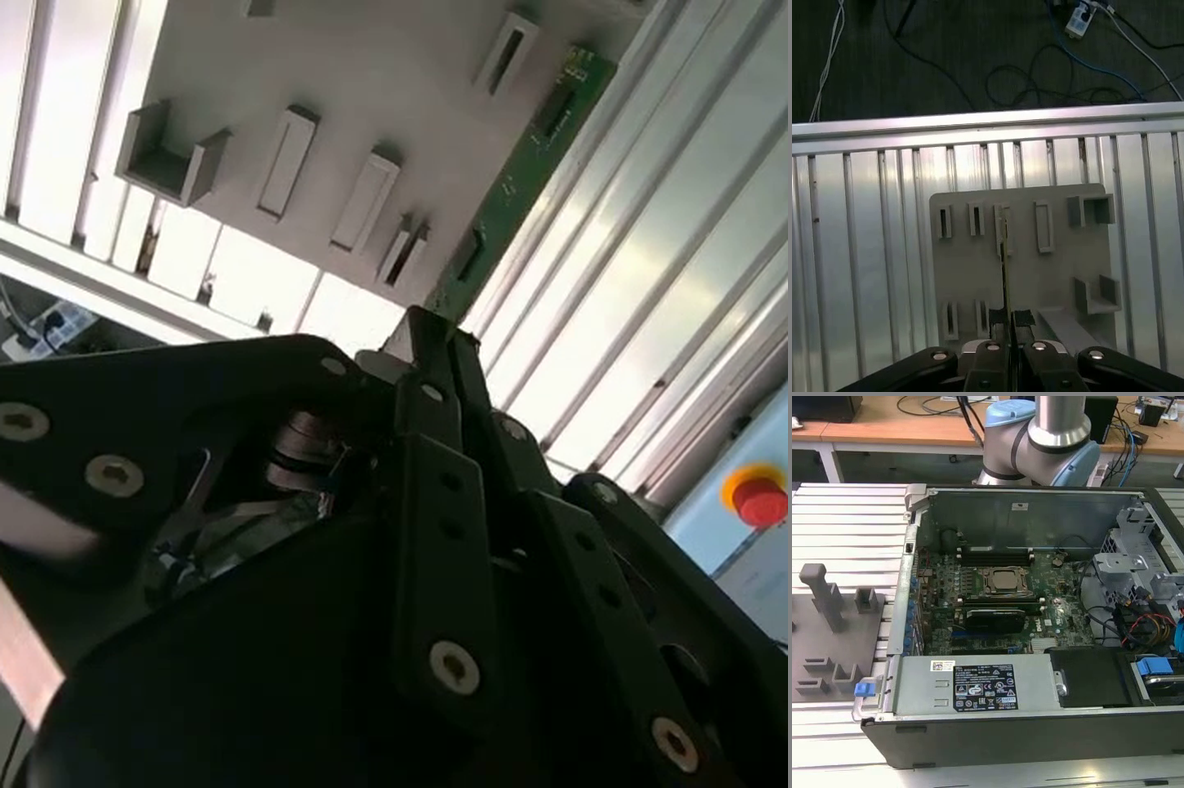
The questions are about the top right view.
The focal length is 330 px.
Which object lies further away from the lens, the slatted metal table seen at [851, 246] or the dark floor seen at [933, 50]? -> dark floor
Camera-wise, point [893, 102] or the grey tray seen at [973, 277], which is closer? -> grey tray seen at [973, 277]
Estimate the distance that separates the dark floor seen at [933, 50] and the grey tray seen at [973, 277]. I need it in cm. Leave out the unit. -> 108.6
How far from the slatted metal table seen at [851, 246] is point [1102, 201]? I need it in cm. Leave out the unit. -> 29.2
